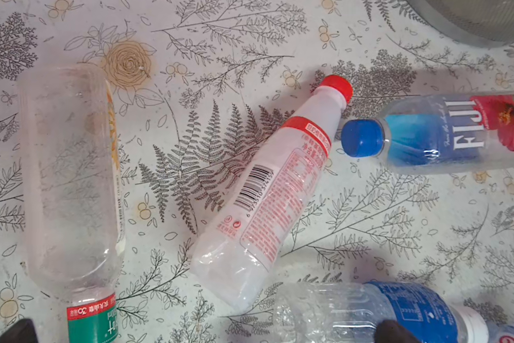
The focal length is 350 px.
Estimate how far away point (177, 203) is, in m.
0.29
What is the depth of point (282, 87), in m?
0.33
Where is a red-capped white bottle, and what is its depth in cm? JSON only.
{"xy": [239, 242], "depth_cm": 23.2}
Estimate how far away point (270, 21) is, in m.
0.34
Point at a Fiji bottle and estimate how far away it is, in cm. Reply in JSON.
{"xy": [448, 132], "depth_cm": 27.2}
